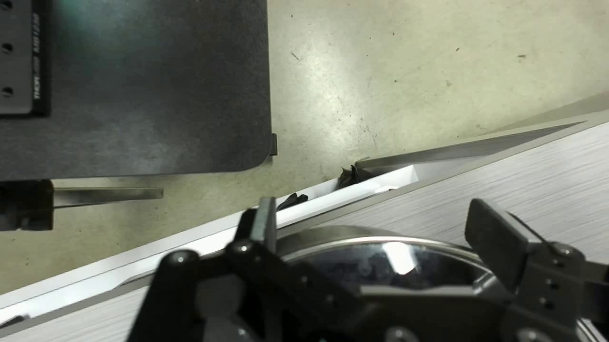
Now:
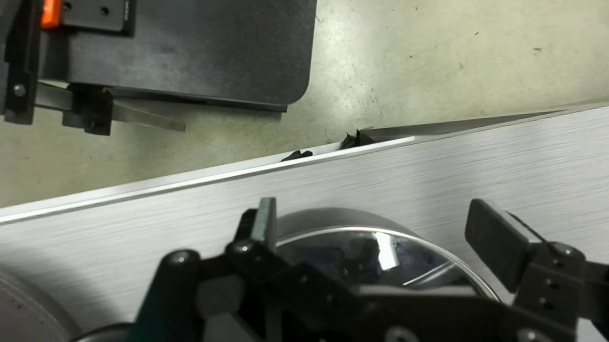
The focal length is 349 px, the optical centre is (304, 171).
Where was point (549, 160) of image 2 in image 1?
[577, 186]
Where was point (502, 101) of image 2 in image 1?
[496, 112]
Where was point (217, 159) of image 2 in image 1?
[212, 212]
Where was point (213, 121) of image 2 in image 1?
[204, 174]
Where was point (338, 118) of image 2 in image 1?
[331, 153]
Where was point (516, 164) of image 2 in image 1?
[540, 196]
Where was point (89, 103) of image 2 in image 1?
[15, 199]
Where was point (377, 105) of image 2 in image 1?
[369, 134]
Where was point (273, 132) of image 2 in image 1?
[266, 177]
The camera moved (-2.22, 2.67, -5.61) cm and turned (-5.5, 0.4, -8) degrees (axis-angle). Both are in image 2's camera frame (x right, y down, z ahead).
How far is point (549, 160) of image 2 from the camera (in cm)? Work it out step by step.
Match in image 1: (577, 186)
Lens distortion: small
Without the rotation = (577, 186) rotated by (5.5, -0.4, 8) degrees = (569, 190)
Parallax in y = 190 − 160 = 30 px
Pixels from centre = 190 − 171 = 19 px
Depth = (focal length × move down − pixels from centre × move ahead) / parallax = (349 × 2.67 − 19 × (-5.61)) / 30 = (931.83 − (-106.59)) / 30 = 1038.42 / 30 = 34.6 cm
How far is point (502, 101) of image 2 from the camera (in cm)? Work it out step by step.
Match in image 1: (496, 112)
Lens distortion: small
Without the rotation = (496, 112) rotated by (5.5, -0.4, 8) degrees = (505, 105)
Parallax in y = 105 − 101 = 4 px, too small to triangulate
Estimated depth ≈ 144.1 cm
